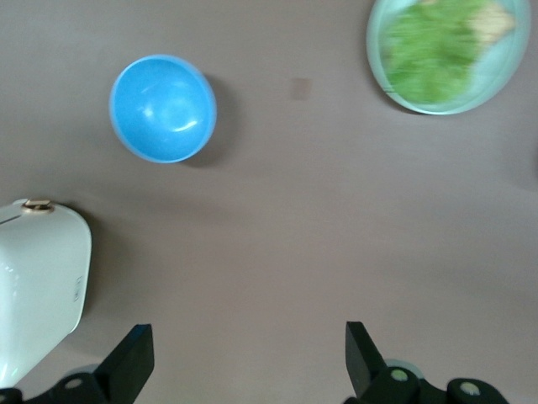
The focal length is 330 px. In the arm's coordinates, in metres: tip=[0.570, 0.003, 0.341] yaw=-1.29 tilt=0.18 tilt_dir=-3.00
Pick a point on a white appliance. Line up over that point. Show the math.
White appliance: pixel (45, 237)
Spot straight below the gripper: (270, 186)
Offset right in the picture ~ -0.290 m
Offset up in the picture ~ -0.042 m
Picture right, in the arm's axes = (cos(yaw), sin(yaw)) = (cos(-1.29), sin(-1.29)) = (0.277, -0.961)
Picture up, in the arm's axes = (-sin(yaw), cos(yaw)) = (0.961, 0.277)
Move = offset right * picture right + offset up * picture up = -0.290 * (0.277, -0.961) + (-0.042) * (0.961, 0.277) = (-0.121, 0.267) m
New position = tip + move = (0.570, 0.003) + (-0.121, 0.267) = (0.449, 0.270) m
Distance to move = sqrt((-0.121)**2 + 0.267**2) = 0.293 m
Lined up before moving (within 0.02 m)? 0.293 >= 0.02, so no
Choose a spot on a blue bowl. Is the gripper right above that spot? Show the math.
Blue bowl: pixel (163, 105)
Spot straight below the gripper: (270, 186)
Offset right in the picture ~ -0.150 m
Offset up in the picture ~ 0.122 m
Picture right, in the arm's axes = (cos(yaw), sin(yaw)) = (cos(-1.29), sin(-1.29)) = (0.277, -0.961)
Picture up, in the arm's axes = (-sin(yaw), cos(yaw)) = (0.961, 0.277)
Move = offset right * picture right + offset up * picture up = -0.150 * (0.277, -0.961) + 0.122 * (0.961, 0.277) = (0.076, 0.178) m
New position = tip + move = (0.570, 0.003) + (0.076, 0.178) = (0.646, 0.181) m
Distance to move = sqrt(0.076**2 + 0.178**2) = 0.194 m
Lined up (within 0.02 m)? 0.194 >= 0.02, so no
